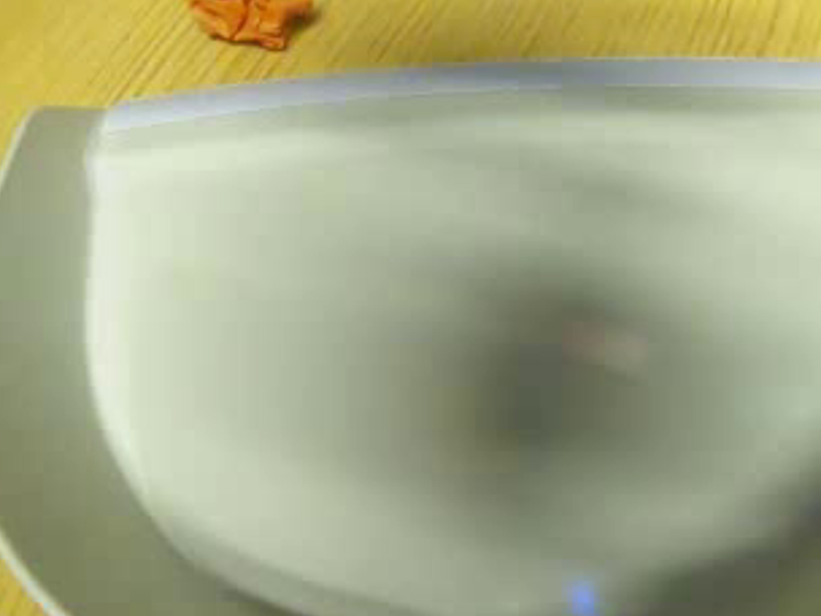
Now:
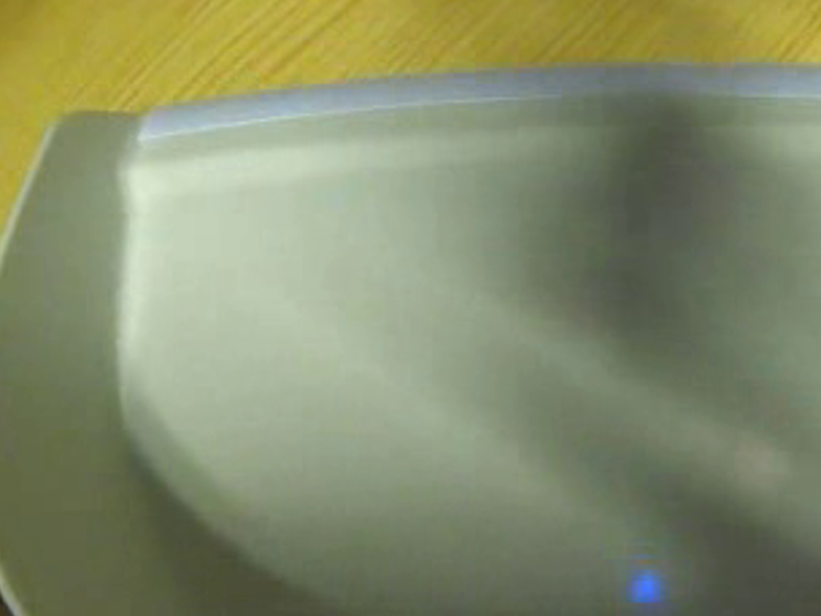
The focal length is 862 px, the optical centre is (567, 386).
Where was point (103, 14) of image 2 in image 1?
out of view
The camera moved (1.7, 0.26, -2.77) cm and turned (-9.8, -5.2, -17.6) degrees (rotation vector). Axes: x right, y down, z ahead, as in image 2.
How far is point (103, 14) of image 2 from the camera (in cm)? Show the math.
Match in image 1: out of view, so can't triangulate
Estimated depth ≈ 21.2 cm
